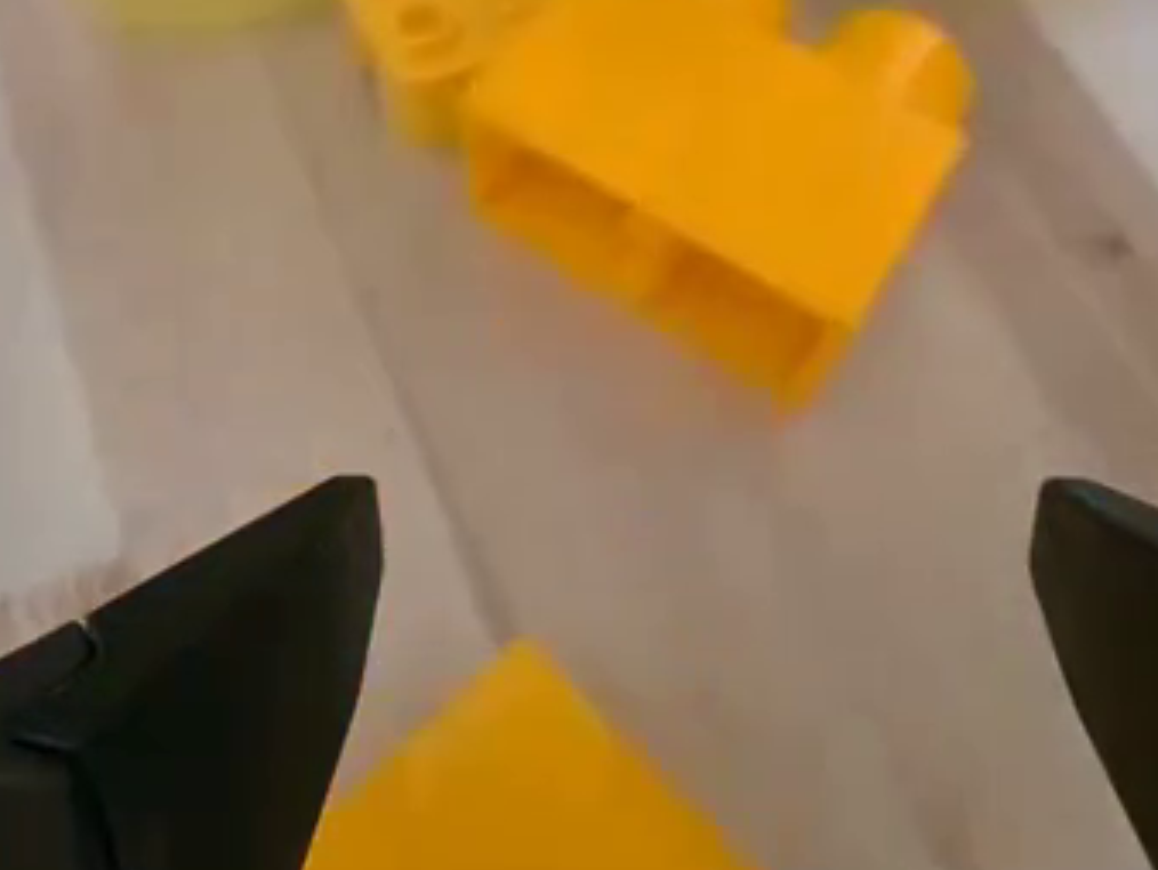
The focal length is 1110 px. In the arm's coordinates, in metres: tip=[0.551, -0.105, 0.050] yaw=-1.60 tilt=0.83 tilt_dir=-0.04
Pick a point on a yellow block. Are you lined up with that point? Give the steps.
Yellow block: at (519, 840)
Where the gripper would land if lowered vertically: (690, 651)
Gap right in the image: about -0.021 m
Gap up in the image: about -0.027 m
Image right, in the arm's axes = (cos(yaw), sin(yaw)) = (cos(-1.60), sin(-1.60)) = (-0.029, -1.000)
Image up, in the arm's axes = (-sin(yaw), cos(yaw)) = (1.000, -0.029)
Move = gap right * image right + gap up * image up = -0.021 * (-0.029, -1.000) + (-0.027) * (1.000, -0.029) = (-0.026, 0.022) m
New position = tip + move = (0.551, -0.105) + (-0.026, 0.022) = (0.525, -0.083) m
Length of the move = sqrt((-0.026)^2 + 0.022^2) = 0.034 m
Lined up (within 0.02 m)? 0.034 >= 0.02, so no
